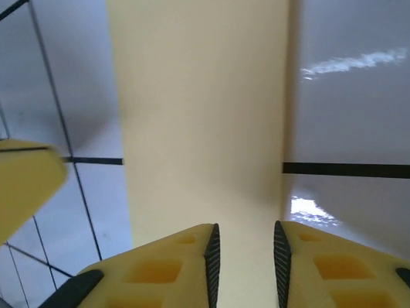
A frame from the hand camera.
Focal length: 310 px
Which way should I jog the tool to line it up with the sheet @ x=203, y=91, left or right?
left

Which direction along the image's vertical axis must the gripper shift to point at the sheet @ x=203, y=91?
up

